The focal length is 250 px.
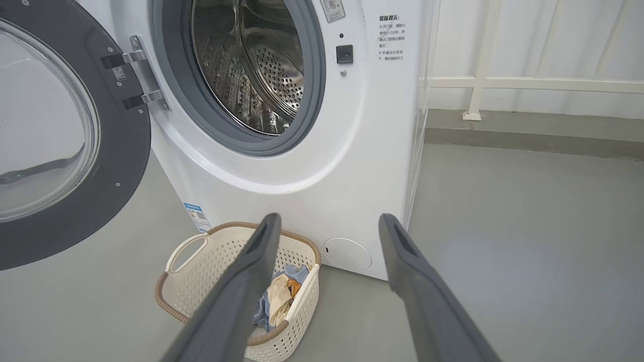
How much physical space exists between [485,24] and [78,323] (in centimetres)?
148.1

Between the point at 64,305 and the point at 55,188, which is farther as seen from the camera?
the point at 64,305

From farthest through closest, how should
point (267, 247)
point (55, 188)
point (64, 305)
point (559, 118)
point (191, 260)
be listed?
point (559, 118) → point (64, 305) → point (191, 260) → point (55, 188) → point (267, 247)

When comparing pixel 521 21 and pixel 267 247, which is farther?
pixel 521 21

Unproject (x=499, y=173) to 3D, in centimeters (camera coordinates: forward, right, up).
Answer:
(83.5, 61.1, 2.2)

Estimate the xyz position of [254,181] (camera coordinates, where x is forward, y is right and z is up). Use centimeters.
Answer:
(52.5, -13.7, -0.3)

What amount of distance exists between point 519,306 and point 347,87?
51.9 centimetres

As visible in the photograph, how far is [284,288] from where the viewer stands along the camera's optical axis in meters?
0.452

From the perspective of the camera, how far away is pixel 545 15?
2.630 feet

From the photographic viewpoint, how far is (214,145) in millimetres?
512

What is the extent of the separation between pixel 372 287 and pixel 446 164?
600 millimetres

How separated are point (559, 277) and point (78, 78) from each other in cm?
95.1

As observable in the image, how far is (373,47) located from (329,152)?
0.172 m

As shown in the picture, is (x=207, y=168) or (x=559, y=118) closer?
(x=207, y=168)

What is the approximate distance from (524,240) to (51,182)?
97.2cm

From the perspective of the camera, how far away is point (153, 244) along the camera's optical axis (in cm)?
73.9

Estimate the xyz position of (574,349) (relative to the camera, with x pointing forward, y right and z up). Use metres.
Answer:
(0.388, 0.428, -0.284)

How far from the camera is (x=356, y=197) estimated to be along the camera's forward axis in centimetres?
42.1

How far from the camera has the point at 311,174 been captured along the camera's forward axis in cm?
45.1

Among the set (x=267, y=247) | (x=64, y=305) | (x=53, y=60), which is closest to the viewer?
(x=267, y=247)

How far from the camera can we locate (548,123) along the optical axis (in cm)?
94.1

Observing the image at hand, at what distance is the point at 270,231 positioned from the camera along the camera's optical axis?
8.5cm

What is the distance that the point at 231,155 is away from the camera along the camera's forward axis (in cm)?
51.0
